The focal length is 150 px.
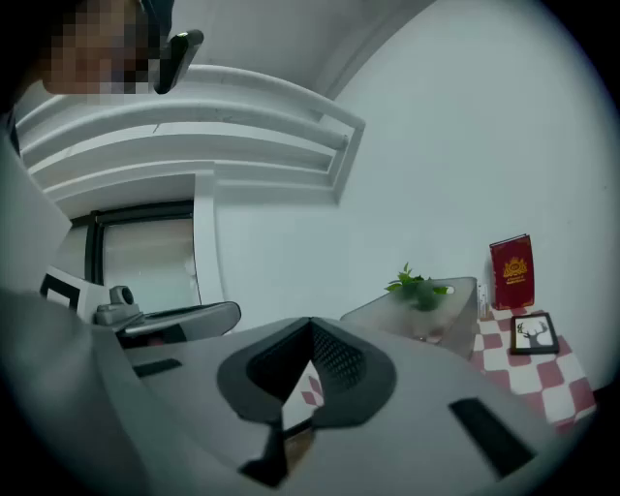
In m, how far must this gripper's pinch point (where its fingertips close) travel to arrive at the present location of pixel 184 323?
0.09

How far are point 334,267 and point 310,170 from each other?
0.89m

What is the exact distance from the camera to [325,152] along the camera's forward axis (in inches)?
46.77

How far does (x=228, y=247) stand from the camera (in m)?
0.81

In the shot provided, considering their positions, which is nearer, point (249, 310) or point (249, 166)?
point (249, 310)

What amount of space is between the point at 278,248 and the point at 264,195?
0.41m

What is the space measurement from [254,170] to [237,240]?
0.58 metres

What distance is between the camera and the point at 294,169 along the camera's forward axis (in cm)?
119.3

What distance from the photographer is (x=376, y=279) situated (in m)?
0.95

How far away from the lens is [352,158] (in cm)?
106.8

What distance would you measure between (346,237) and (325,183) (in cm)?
54.3

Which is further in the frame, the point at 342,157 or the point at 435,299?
the point at 342,157

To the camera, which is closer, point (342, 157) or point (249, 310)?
point (249, 310)

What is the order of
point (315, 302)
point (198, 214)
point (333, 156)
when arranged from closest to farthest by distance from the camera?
point (198, 214) → point (315, 302) → point (333, 156)

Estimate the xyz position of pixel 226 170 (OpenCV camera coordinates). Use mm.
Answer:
(-611, -549, 935)

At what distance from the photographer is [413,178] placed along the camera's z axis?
68.2cm

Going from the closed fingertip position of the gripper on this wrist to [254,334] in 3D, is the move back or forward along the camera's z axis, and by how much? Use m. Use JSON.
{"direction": "back", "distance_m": 0.033}

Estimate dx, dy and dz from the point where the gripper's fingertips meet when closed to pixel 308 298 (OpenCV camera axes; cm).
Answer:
(0.6, 29.6, 80.9)

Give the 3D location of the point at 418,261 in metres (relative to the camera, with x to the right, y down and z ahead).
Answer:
(0.601, 0.089, 0.696)

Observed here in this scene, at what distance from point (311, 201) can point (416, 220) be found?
771mm

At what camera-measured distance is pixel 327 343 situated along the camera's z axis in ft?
0.26

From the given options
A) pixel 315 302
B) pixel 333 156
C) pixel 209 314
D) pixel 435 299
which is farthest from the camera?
pixel 333 156

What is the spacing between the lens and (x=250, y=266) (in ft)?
2.72

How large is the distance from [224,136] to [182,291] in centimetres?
108.1

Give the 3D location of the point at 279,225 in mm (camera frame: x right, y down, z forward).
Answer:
(-201, -135, 986)

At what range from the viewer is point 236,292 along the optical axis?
75.7 centimetres

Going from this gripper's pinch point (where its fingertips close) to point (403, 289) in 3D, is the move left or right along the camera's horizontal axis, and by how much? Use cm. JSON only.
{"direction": "right", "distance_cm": 38.0}
